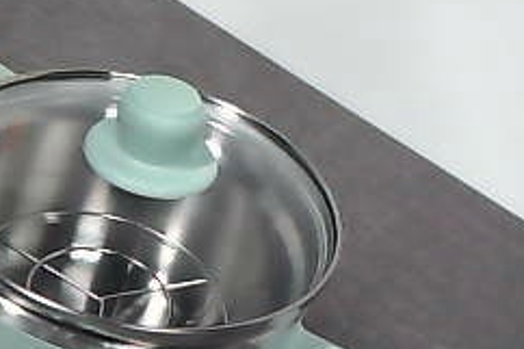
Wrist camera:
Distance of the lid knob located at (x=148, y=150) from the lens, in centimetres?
34.2 cm or so.
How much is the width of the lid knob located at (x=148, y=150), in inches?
About 1.6 in.
